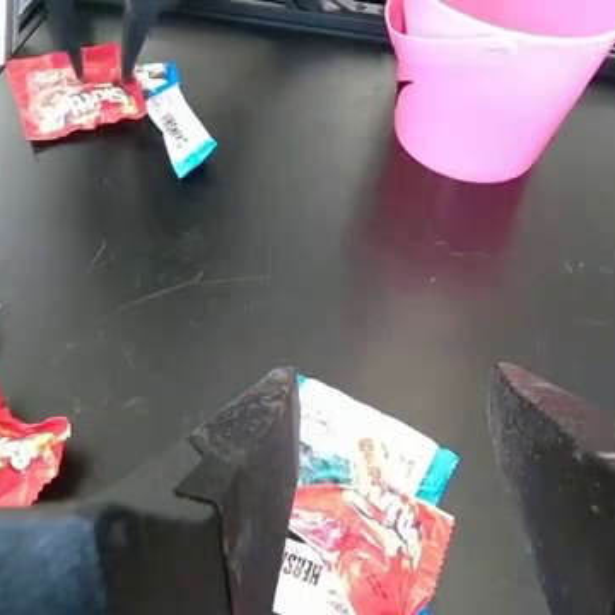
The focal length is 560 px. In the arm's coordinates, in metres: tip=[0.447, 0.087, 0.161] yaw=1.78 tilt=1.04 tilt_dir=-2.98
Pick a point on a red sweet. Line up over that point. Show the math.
Red sweet: at (376, 532)
Where the gripper would land: (332, 573)
Gap right in the picture ≈ 0.016 m
Gap up in the picture ≈ 0.012 m
Picture right, in the arm's axes = (cos(yaw), sin(yaw)) = (cos(1.78), sin(1.78)) = (-0.208, 0.978)
Picture up, in the arm's axes = (-sin(yaw), cos(yaw)) = (-0.978, -0.208)
Move = gap right × picture right + gap up × picture up = 0.016 × (-0.208, 0.978) + 0.012 × (-0.978, -0.208) = (-0.015, 0.013) m
New position = tip + move = (0.447, 0.087) + (-0.015, 0.013) = (0.432, 0.100) m
Distance to move = √((-0.015)² + 0.013²) = 0.01985 m
Lined up to begin with (within 0.02 m)? 0.01985 < 0.02, so yes
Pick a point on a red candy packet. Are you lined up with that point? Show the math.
Red candy packet: at (64, 105)
Where the gripper would land: (332, 573)
Gap right in the picture ≈ -0.191 m
Gap up in the picture ≈ 0.298 m
Picture right, in the arm's axes = (cos(yaw), sin(yaw)) = (cos(1.78), sin(1.78)) = (-0.208, 0.978)
Picture up, in the arm's axes = (-sin(yaw), cos(yaw)) = (-0.978, -0.208)
Move = gap right × picture right + gap up × picture up = -0.191 × (-0.208, 0.978) + 0.298 × (-0.978, -0.208) = (-0.252, -0.249) m
New position = tip + move = (0.447, 0.087) + (-0.252, -0.249) = (0.195, -0.162) m
Distance to move = √((-0.252)² + (-0.249)²) = 0.354 m
Lined up (within 0.02 m)? 0.354 ≥ 0.02, so no
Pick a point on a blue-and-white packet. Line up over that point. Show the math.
Blue-and-white packet: at (190, 142)
Where the gripper would land: (332, 573)
Gap right in the picture ≈ -0.096 m
Gap up in the picture ≈ 0.260 m
Picture right, in the arm's axes = (cos(yaw), sin(yaw)) = (cos(1.78), sin(1.78)) = (-0.208, 0.978)
Picture up, in the arm's axes = (-sin(yaw), cos(yaw)) = (-0.978, -0.208)
Move = gap right × picture right + gap up × picture up = -0.096 × (-0.208, 0.978) + 0.260 × (-0.978, -0.208) = (-0.234, -0.148) m
New position = tip + move = (0.447, 0.087) + (-0.234, -0.148) = (0.213, -0.061) m
Distance to move = √((-0.234)² + (-0.148)²) = 0.277 m
Lined up to begin with (within 0.02 m)? 0.277 ≥ 0.02, so no
